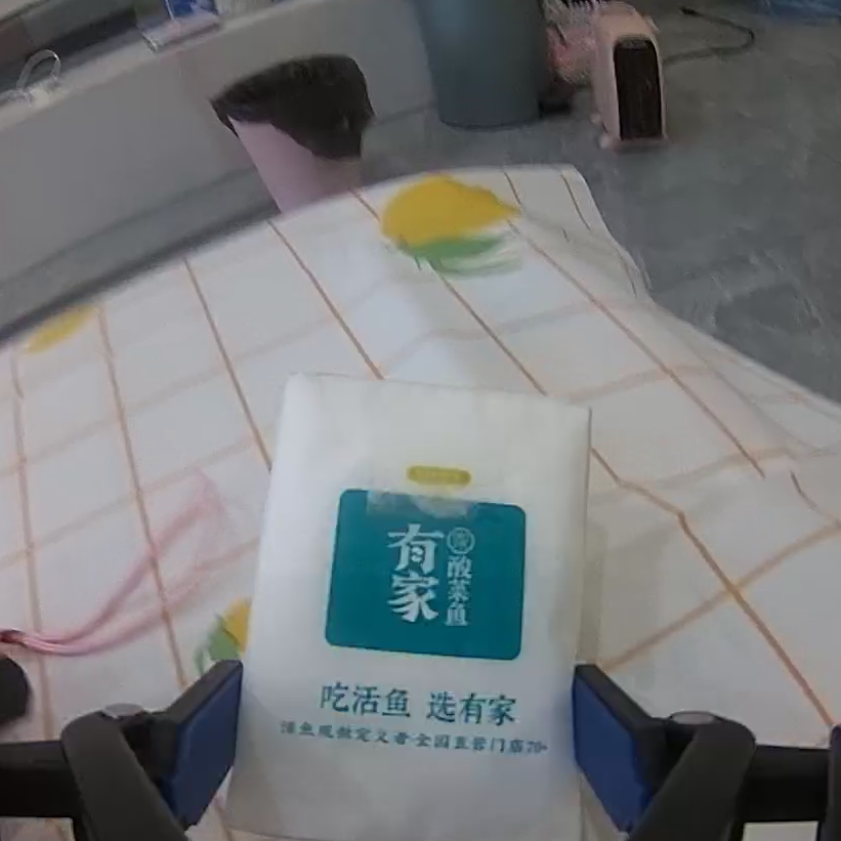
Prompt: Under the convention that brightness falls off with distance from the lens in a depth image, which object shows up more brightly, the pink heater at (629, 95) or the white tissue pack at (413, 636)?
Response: the white tissue pack

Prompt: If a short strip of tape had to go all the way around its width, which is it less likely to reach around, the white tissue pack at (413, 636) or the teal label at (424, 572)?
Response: the white tissue pack

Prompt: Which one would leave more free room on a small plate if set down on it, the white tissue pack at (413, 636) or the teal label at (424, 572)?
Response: the teal label

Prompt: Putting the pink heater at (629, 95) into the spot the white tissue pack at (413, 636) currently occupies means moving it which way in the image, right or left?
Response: left

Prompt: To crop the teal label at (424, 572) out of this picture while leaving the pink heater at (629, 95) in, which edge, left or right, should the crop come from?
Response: left

